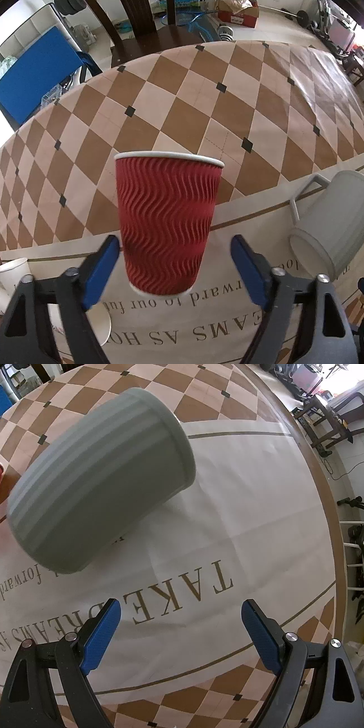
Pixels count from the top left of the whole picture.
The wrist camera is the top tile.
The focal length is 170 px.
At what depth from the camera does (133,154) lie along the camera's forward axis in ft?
0.33

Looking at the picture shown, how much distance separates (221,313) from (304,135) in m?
0.25

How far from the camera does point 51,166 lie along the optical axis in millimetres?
197

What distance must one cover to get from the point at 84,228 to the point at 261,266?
19.6cm

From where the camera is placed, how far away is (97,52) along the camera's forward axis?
1.13 metres

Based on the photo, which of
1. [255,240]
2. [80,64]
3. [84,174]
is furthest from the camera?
[80,64]

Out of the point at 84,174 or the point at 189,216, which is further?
the point at 84,174

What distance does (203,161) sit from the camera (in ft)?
0.34

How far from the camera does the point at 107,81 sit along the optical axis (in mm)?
207

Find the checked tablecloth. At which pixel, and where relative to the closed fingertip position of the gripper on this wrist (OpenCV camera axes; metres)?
[201, 112], offset (0.030, -0.124, 0.064)

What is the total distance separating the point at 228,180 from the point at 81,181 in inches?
6.92

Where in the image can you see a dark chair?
(145, 25)

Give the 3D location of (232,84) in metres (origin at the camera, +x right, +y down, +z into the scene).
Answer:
(0.068, -0.129, 0.196)

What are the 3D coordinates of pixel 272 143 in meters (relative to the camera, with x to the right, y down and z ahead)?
(0.109, -0.047, 0.183)

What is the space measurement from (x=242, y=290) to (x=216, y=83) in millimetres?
257

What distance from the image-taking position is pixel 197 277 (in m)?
0.17

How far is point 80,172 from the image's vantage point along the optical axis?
0.632 ft

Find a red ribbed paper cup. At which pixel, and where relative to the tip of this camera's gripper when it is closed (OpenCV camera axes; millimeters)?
(167,224), offset (-2, -15, -27)

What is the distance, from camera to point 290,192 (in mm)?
175

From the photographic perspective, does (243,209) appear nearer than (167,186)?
No
